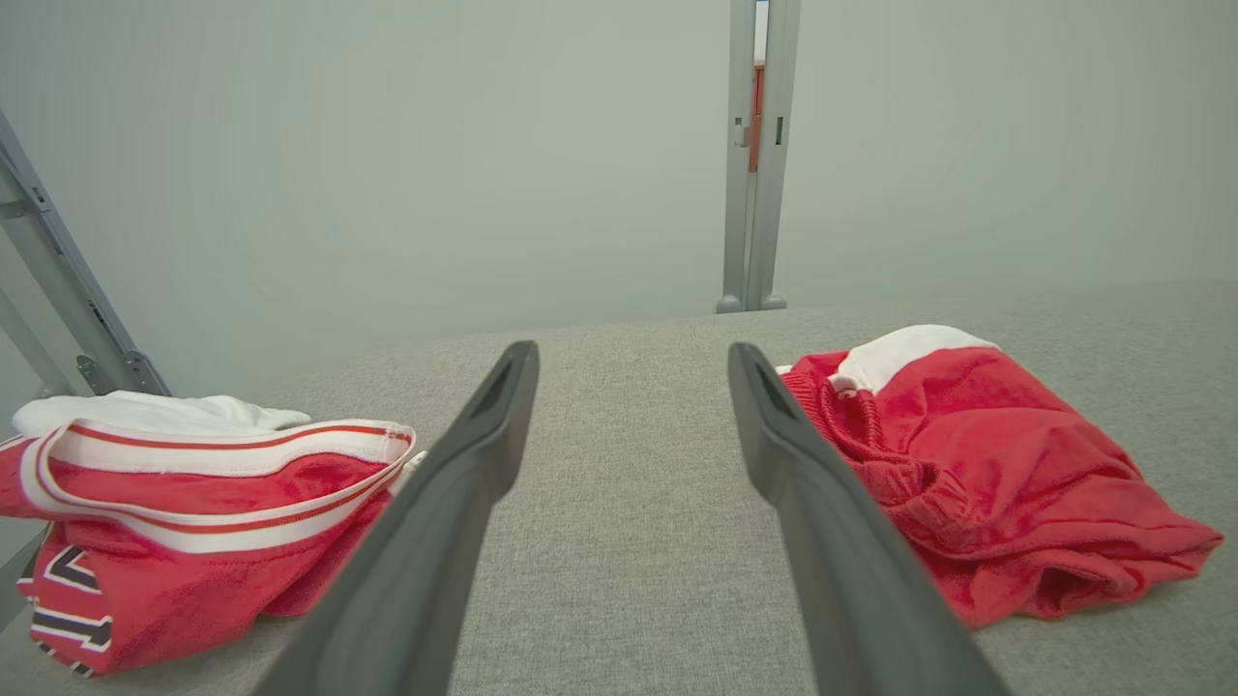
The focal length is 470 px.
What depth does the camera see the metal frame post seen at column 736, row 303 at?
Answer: 73.8 cm
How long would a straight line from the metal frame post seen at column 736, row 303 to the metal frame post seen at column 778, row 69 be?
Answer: 32.3 cm
